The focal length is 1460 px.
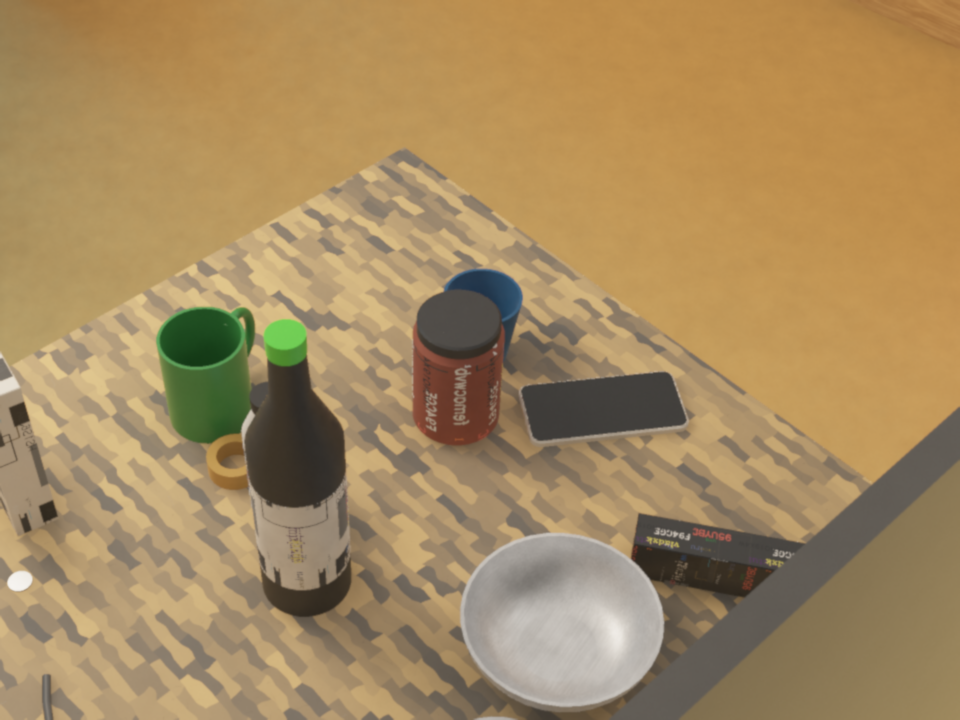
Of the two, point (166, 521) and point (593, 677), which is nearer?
point (593, 677)

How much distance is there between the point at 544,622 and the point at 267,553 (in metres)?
0.24

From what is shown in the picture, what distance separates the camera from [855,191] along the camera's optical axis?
117.97 inches

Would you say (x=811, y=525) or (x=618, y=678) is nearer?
(x=618, y=678)

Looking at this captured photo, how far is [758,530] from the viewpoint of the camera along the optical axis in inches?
51.22

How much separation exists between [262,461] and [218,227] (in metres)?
1.83

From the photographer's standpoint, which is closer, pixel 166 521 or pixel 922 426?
pixel 166 521

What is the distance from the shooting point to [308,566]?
1171 mm

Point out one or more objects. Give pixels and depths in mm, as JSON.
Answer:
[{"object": "bottle", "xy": [298, 483], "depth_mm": 1092}, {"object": "mug", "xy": [211, 389], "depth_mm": 1295}]

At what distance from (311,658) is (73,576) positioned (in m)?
0.22

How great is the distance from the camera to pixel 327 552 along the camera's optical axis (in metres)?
1.17

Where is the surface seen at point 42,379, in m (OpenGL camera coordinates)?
(-0.416, -0.019, -1.393)

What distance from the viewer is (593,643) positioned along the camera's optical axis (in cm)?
121.1

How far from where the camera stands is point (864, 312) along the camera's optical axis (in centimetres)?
275.6

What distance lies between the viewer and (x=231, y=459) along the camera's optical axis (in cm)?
133.5

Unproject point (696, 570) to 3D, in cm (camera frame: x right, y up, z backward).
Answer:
(18.3, -17.8, -123.7)

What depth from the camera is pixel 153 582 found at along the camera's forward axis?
1.24 metres

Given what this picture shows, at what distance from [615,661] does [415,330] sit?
1.100ft
